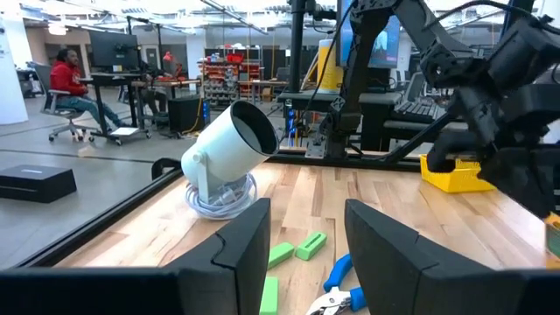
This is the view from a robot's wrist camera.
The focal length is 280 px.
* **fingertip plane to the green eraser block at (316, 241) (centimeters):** 17.7
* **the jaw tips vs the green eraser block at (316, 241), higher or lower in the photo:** higher
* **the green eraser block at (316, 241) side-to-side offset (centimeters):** 2.8 right
